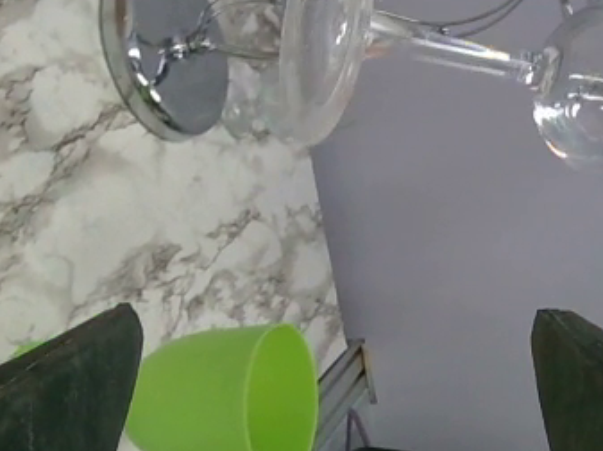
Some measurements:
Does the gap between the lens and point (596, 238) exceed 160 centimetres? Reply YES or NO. NO
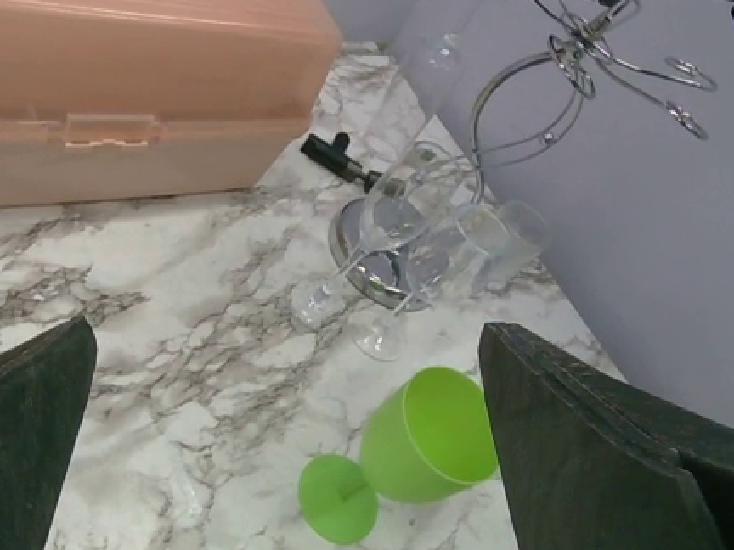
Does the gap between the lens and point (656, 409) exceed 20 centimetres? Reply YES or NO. NO
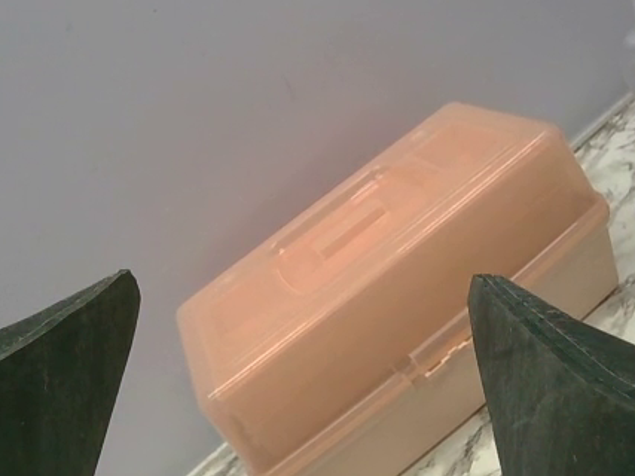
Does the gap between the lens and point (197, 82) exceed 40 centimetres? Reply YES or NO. YES
